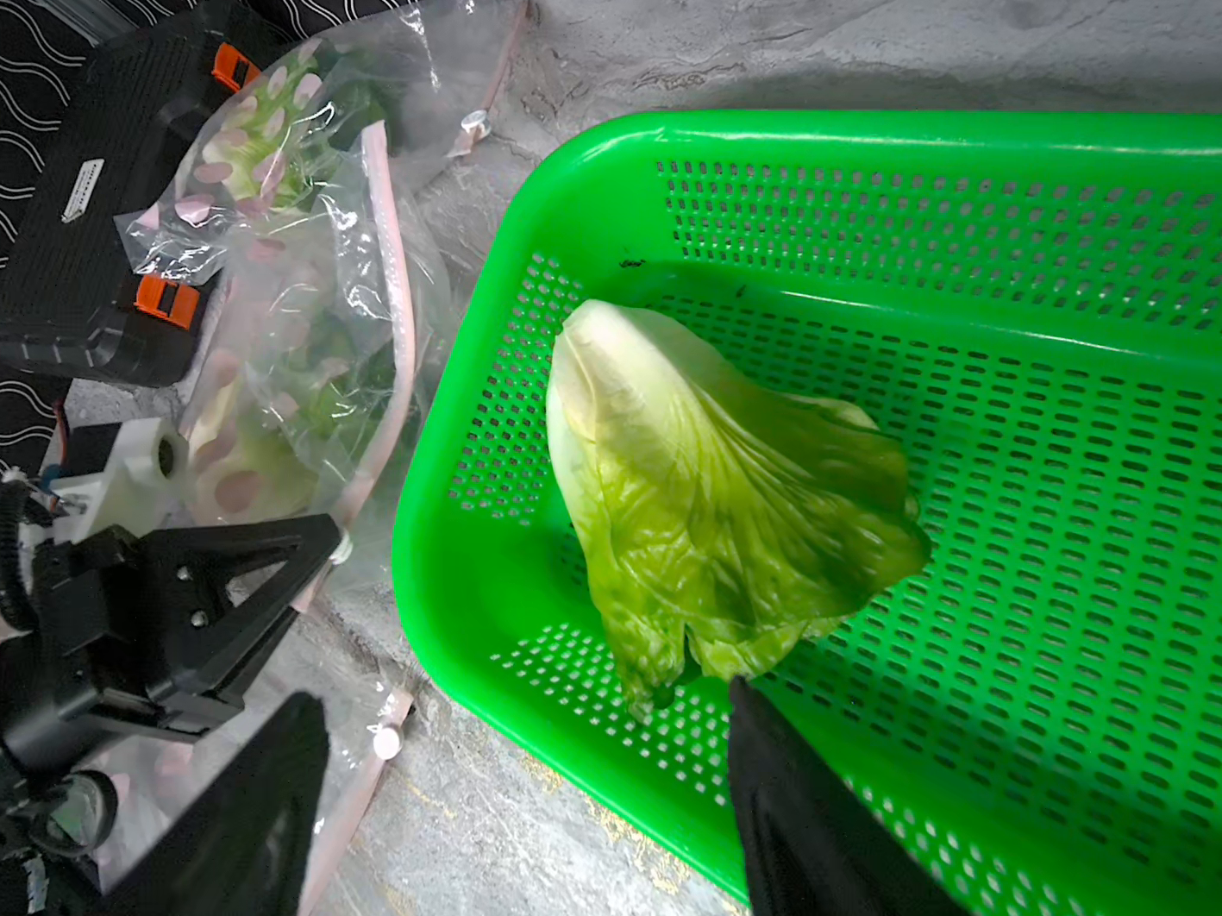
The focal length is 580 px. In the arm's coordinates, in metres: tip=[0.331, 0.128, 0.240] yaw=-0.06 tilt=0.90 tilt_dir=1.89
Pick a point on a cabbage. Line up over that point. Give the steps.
Cabbage: at (739, 503)
Spot straight below the gripper: (704, 665)
Error right in the image ≈ 0.023 m
Error up in the image ≈ 0.056 m
Image right, in the arm's axes = (cos(yaw), sin(yaw)) = (cos(-0.06), sin(-0.06)) = (0.998, -0.060)
Image up, in the arm's axes = (-sin(yaw), cos(yaw)) = (0.060, 0.998)
Move = error right × image right + error up × image up = 0.023 × (0.998, -0.060) + 0.056 × (0.060, 0.998) = (0.026, 0.055) m
Target = tip + move = (0.331, 0.128) + (0.026, 0.055) = (0.357, 0.183) m
Length of the move = √(0.026² + 0.055²) = 0.061 m
Lined up before the move (within 0.02 m)? 0.061 ≥ 0.02, so no
